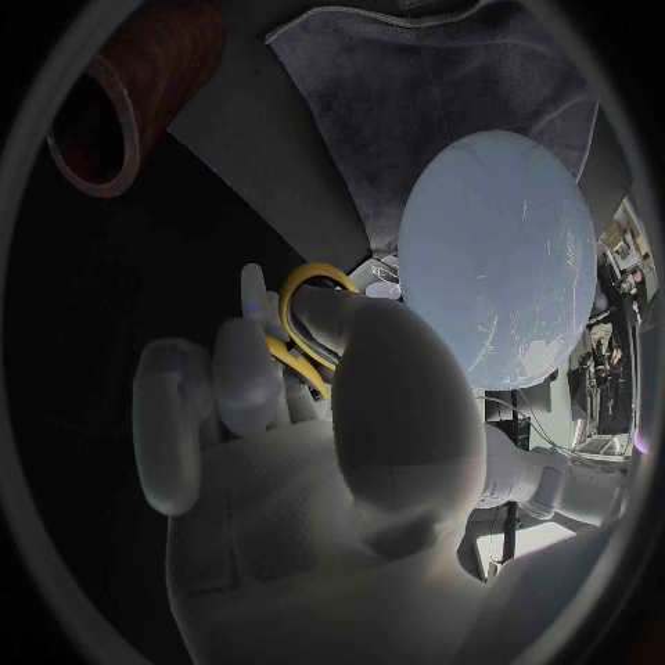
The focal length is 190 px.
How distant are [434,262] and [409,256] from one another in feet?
0.08

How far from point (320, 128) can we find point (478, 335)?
19.4 centimetres

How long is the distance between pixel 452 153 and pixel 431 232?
0.178 feet

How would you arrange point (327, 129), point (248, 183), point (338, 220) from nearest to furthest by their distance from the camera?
point (327, 129) → point (248, 183) → point (338, 220)

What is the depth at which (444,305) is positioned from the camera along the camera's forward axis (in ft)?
0.38

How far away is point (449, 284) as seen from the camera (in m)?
0.11

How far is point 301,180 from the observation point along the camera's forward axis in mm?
194

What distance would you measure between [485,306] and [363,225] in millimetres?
209

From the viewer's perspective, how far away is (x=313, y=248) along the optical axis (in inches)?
11.94

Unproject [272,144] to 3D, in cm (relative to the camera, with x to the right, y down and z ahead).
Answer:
(-5.8, -15.6, 15.3)

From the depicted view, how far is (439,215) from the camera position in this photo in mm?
101

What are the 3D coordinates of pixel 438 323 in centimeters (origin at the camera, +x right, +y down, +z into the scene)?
(8.1, -0.5, 12.4)

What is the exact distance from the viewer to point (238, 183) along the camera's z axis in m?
0.19

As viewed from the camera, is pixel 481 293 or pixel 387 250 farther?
pixel 387 250

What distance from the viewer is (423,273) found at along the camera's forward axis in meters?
0.12

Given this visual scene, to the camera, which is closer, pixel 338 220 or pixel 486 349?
pixel 486 349

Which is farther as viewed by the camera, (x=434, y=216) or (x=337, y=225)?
(x=337, y=225)

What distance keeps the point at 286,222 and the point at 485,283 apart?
249 mm

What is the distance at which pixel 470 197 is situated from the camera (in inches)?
3.19

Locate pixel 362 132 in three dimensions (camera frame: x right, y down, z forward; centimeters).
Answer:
(3.3, -15.4, 13.9)

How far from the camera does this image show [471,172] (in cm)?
7.9

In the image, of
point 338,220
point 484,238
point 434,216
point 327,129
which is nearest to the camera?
point 484,238

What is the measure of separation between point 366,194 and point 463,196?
0.474ft
